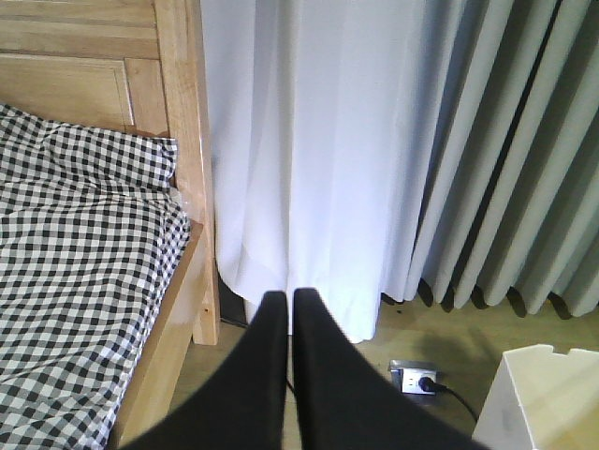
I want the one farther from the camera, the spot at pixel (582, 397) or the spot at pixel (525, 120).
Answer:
spot at pixel (525, 120)
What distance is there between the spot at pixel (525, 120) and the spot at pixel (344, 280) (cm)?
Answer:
54.6
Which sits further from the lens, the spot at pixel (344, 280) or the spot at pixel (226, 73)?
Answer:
spot at pixel (344, 280)
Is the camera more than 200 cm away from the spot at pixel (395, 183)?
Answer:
no
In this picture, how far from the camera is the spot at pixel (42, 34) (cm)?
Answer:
81.8
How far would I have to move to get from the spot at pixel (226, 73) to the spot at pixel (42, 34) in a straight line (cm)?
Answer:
33.7
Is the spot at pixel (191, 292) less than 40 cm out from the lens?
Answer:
no
